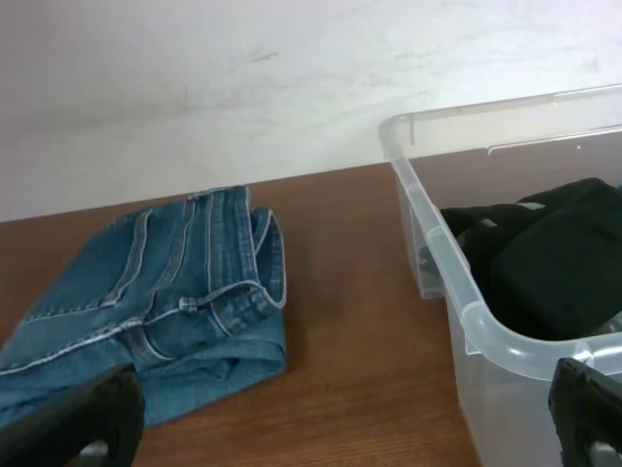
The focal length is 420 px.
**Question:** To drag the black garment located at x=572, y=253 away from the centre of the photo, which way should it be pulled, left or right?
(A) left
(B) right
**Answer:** B

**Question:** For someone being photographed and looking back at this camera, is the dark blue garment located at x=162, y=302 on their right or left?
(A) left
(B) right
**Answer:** B

